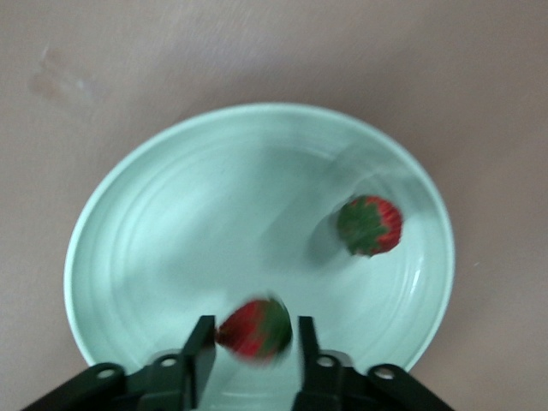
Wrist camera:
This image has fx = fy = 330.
[request] Give the depth of point column 417, row 180 relative to the camera. (in centimeters) No need to be exact. Answer in a sentence.
[reply] I'd say 17cm.
[request] Give the depth of the plate near column 172, row 241 relative to the camera. (in centimeters) No need to be exact. Answer in a sentence.
[reply] I'd say 18cm.
[request] Give the depth of point column 534, row 117 relative to the camera. (in centimeters) No need to be exact. Answer in a sentence.
[reply] I'd say 18cm.
[request] Give the depth of point column 232, row 331 relative to the camera. (in centimeters) No need to be exact. Answer in a sentence.
[reply] I'd say 15cm.
[request] Give the depth of point column 261, row 223 relative to the camera. (in centimeters) No need to be exact. Answer in a sentence.
[reply] I'd say 18cm.
